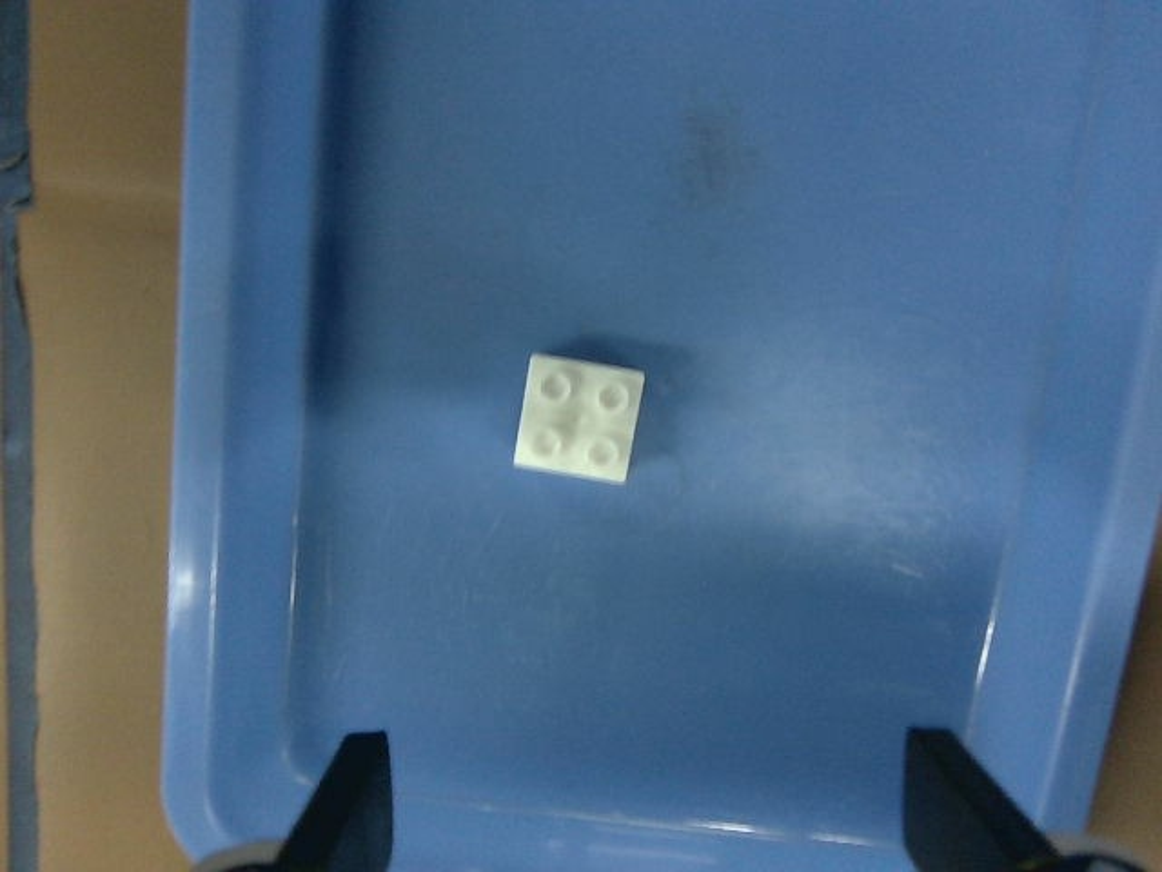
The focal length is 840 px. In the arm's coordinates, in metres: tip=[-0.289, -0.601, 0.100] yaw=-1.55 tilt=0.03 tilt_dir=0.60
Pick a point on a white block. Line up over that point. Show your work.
White block: at (578, 413)
Where the gripper would land: (632, 590)
Gap right in the image: about -0.015 m
Gap up in the image: about 0.057 m
Image right, in the arm's axes = (cos(yaw), sin(yaw)) = (cos(-1.55), sin(-1.55)) = (0.021, -1.000)
Image up, in the arm's axes = (-sin(yaw), cos(yaw)) = (1.000, 0.021)
Move = gap right * image right + gap up * image up = -0.015 * (0.021, -1.000) + 0.057 * (1.000, 0.021) = (0.057, 0.016) m
New position = tip + move = (-0.289, -0.601) + (0.057, 0.016) = (-0.232, -0.585) m
Distance to move = sqrt(0.057^2 + 0.016^2) = 0.059 m
Already lined up (within 0.02 m)? 0.059 >= 0.02, so no
